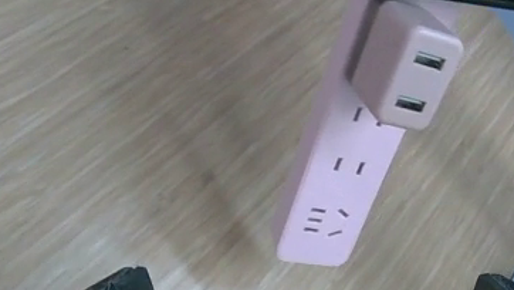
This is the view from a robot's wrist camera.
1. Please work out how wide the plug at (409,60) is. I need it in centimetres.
3.8 cm
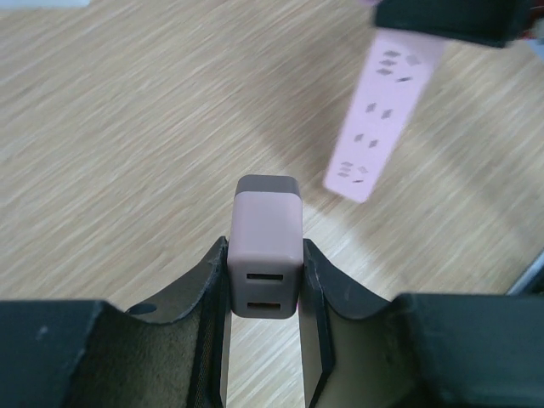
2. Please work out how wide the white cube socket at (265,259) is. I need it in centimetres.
2.5 cm
